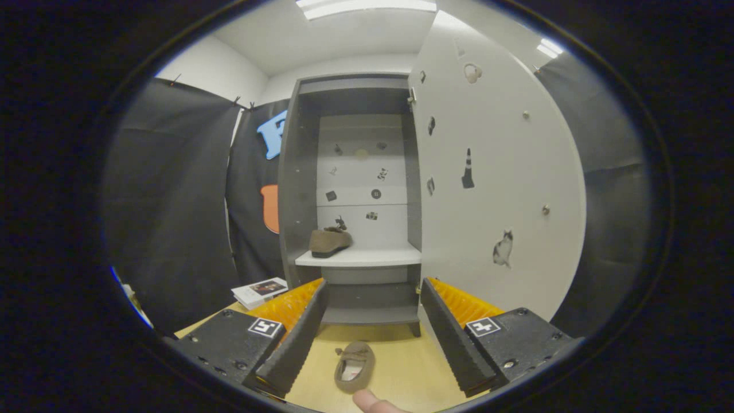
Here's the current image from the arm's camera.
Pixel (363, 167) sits 70.3 centimetres from the camera.
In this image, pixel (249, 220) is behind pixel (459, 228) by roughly 62.1 centimetres.
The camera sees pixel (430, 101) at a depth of 31.6 centimetres.
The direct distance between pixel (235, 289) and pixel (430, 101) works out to 95.5 centimetres.
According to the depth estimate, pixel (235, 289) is 55.3 centimetres from the camera.
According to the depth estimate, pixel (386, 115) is 70.6 centimetres from the camera.
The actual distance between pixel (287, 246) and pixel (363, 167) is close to 44.6 centimetres.
